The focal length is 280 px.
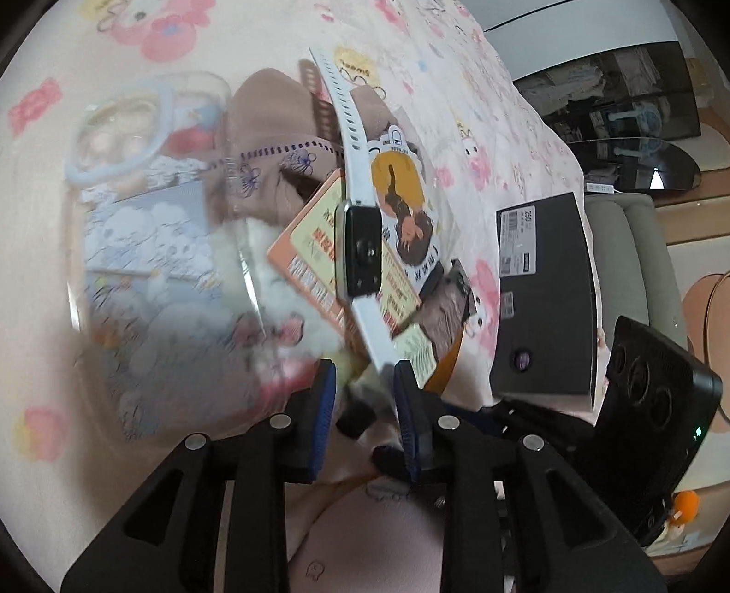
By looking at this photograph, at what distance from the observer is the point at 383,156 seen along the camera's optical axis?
0.136 m

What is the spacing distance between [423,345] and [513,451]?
9.0 centimetres

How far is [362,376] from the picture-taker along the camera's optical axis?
4.86 inches

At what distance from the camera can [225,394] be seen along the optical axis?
8.6 centimetres

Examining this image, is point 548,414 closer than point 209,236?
No

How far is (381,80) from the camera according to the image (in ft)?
0.585

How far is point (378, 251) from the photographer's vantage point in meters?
0.126

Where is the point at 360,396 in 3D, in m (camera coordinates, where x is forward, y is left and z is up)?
(0.122, 0.002, -0.045)

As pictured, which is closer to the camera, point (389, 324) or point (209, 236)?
point (209, 236)

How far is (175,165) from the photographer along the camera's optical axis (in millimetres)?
80

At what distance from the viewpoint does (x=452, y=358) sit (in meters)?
0.200

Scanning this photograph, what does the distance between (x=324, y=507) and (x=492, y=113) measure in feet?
1.906

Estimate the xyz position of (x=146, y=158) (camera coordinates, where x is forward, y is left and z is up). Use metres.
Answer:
(0.073, 0.081, 0.051)

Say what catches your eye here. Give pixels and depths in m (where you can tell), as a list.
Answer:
- white smartwatch (360, 254): 0.119 m
- blurred clear plastic bag (148, 254)
- black box (545, 295): 0.251 m

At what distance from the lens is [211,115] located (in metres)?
0.091

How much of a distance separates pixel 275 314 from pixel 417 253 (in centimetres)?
9.3

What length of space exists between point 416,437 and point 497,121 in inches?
21.37

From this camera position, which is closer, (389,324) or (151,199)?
(151,199)
